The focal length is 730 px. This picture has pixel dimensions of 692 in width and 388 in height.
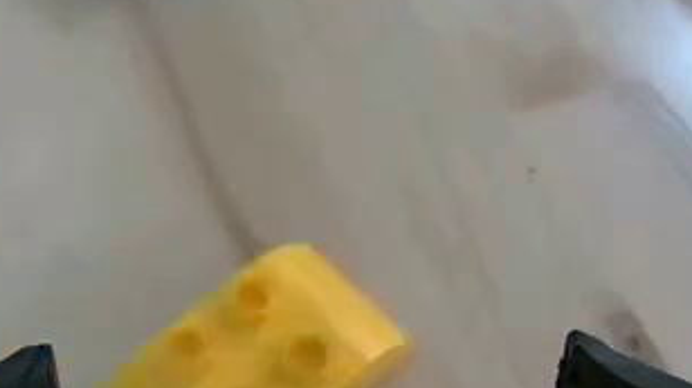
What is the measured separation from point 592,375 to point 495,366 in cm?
6.5

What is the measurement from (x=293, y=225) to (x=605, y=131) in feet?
0.282

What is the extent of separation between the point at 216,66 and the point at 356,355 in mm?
102

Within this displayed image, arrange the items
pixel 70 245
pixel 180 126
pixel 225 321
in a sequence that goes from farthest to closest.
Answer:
pixel 180 126 → pixel 70 245 → pixel 225 321

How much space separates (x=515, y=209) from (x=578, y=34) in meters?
0.065

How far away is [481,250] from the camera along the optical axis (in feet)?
0.586

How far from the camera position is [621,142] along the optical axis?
7.84 inches

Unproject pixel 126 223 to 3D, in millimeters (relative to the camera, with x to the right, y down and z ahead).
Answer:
(-54, 7, 176)

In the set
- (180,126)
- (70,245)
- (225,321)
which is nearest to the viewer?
(225,321)

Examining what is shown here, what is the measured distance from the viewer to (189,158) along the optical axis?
0.619 feet

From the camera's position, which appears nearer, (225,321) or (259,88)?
(225,321)

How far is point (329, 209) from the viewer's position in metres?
0.182

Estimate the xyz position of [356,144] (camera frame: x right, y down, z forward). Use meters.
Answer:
(0.002, -0.013, 0.194)

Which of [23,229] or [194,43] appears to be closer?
[23,229]

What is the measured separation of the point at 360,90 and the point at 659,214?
81 mm

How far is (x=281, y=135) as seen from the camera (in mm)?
195

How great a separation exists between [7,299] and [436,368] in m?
0.100

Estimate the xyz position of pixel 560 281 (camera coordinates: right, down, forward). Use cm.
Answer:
(4.9, 2.1, 17.5)

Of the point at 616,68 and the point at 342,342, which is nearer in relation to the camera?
the point at 342,342

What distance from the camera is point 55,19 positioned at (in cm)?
21.7

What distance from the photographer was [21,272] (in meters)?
0.166

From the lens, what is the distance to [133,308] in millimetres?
163

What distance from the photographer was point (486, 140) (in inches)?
7.78
